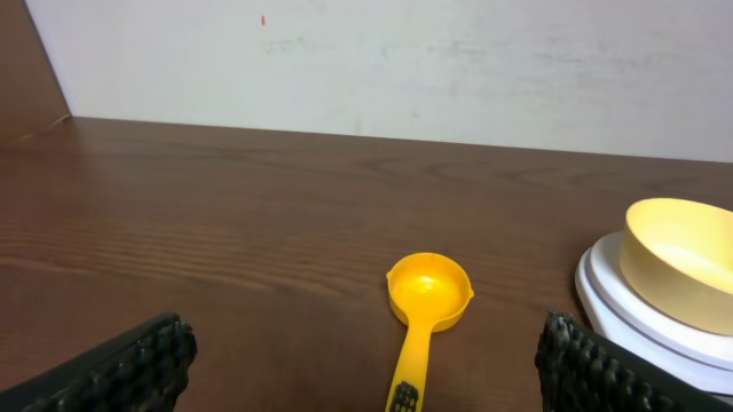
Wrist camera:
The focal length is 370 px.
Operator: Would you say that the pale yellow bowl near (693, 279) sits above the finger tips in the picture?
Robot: Yes.
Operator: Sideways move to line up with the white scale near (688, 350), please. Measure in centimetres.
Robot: Probably 21.7 cm right.
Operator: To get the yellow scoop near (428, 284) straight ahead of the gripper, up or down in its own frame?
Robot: Move down.
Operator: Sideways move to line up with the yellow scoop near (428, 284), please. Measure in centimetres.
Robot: Probably 5.1 cm right.
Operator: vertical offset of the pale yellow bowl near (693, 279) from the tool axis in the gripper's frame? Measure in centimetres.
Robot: Move 7.4 cm down.
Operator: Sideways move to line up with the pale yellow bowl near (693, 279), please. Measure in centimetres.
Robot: Probably 20.9 cm right.
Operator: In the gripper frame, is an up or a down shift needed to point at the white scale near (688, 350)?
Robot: It's down in the gripper's frame.
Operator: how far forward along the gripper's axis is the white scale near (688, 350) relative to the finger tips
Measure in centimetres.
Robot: Approx. 11.1 cm.
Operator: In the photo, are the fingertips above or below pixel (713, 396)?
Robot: In the photo, the fingertips are above pixel (713, 396).
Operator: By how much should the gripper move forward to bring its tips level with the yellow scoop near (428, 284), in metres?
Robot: 0.184 m along the approach axis.
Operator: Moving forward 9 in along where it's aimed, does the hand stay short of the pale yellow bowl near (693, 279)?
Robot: no
